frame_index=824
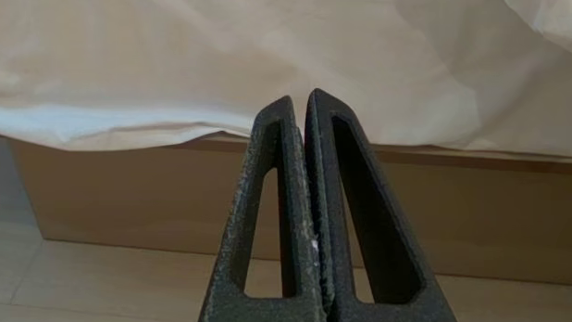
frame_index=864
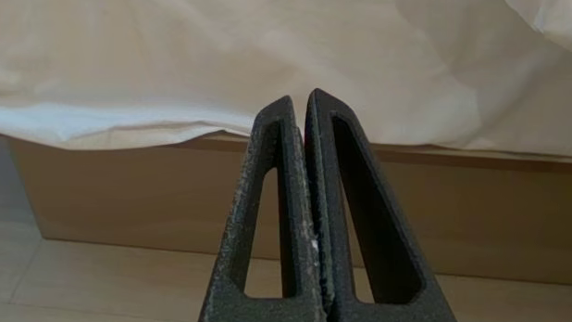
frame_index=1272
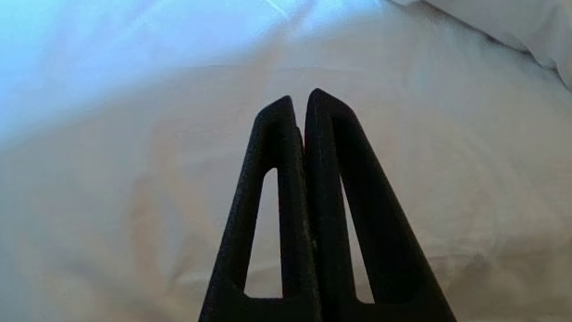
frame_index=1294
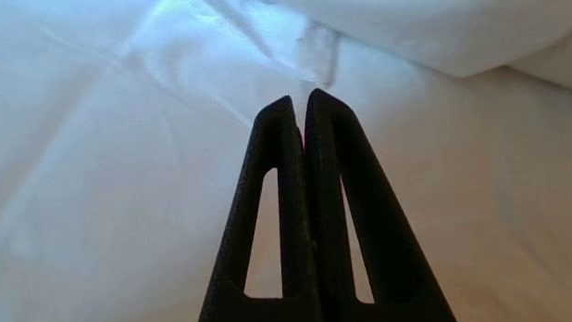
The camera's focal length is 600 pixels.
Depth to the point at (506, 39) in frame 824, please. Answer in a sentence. Looking through the camera, the point at (506, 39) in frame 824 is about 62.0cm away.
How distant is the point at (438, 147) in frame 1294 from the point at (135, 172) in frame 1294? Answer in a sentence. A straight line from the point at (135, 172) in frame 1294 to the point at (438, 147) in frame 1294 would be 16.0cm long.
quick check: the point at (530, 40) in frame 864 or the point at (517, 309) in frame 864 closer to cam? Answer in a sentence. For the point at (530, 40) in frame 864 versus the point at (517, 309) in frame 864, closer to the camera is the point at (530, 40) in frame 864.
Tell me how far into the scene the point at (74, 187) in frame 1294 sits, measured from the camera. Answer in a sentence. Seen from the camera, the point at (74, 187) in frame 1294 lies at a depth of 23.4cm.
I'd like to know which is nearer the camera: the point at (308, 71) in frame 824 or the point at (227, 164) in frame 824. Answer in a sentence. The nearer to the camera, of the point at (308, 71) in frame 824 and the point at (227, 164) in frame 824, is the point at (308, 71) in frame 824.
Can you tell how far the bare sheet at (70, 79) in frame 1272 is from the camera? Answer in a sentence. In camera coordinates, the bare sheet at (70, 79) in frame 1272 has a depth of 38.0cm.
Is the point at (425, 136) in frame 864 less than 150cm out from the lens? yes
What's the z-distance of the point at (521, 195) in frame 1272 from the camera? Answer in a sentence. Relative to the camera, the point at (521, 195) in frame 1272 sits at a depth of 52.0cm.
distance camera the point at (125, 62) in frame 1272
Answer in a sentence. Seen from the camera, the point at (125, 62) in frame 1272 lies at a depth of 40.3cm.
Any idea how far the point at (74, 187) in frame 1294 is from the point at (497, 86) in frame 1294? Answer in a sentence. Between the point at (74, 187) in frame 1294 and the point at (497, 86) in frame 1294, the distance is 25.7cm.
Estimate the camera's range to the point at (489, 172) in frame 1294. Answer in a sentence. The depth at the point at (489, 172) in frame 1294 is 32.3cm.
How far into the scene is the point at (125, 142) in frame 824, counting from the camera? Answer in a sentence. The point at (125, 142) in frame 824 lies at roughly 71.6cm from the camera.
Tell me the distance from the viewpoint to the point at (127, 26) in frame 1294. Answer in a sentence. The camera sees the point at (127, 26) in frame 1294 at a depth of 28.9cm.
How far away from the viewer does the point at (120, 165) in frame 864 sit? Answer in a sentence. The camera is separated from the point at (120, 165) in frame 864 by 86.6cm.
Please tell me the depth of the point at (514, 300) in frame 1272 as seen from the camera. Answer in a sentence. Relative to the camera, the point at (514, 300) in frame 1272 sits at a depth of 63.0cm.
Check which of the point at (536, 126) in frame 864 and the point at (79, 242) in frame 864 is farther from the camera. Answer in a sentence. Of the point at (536, 126) in frame 864 and the point at (79, 242) in frame 864, the one farther from the camera is the point at (79, 242) in frame 864.
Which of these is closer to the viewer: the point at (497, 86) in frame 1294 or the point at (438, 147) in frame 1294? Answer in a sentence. Of the point at (497, 86) in frame 1294 and the point at (438, 147) in frame 1294, nearest the camera position is the point at (438, 147) in frame 1294.
